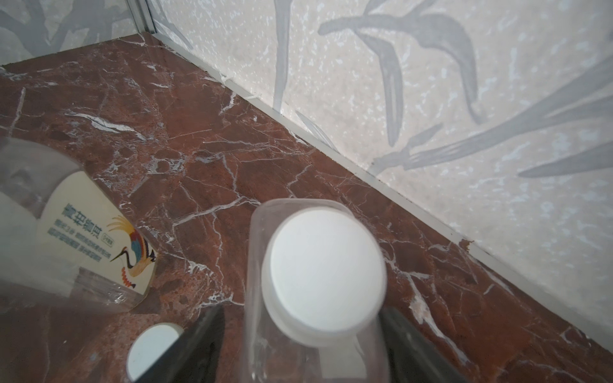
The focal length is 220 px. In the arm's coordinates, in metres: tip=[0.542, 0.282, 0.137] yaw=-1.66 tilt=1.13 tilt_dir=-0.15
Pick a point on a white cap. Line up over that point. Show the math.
White cap: at (323, 268)
Going straight down, the gripper lands at: (301, 316)
Offset right in the picture: about 0.002 m
Offset up in the picture: about 0.005 m
Picture right, in the arm's axes = (cos(yaw), sin(yaw)) = (cos(-1.66), sin(-1.66)) = (-0.089, -0.996)
Picture up, in the arm's axes = (-sin(yaw), cos(yaw)) = (0.996, -0.089)
Move = offset right * picture right + offset up * picture up = 0.002 * (-0.089, -0.996) + 0.005 * (0.996, -0.089) = (0.005, -0.002) m
Target = tip + move = (0.542, 0.282) + (0.005, -0.002) = (0.547, 0.280) m
Length of the move = sqrt(0.005^2 + (-0.002)^2) = 0.005 m
Already lined up (within 0.02 m)? 0.005 < 0.02, so yes
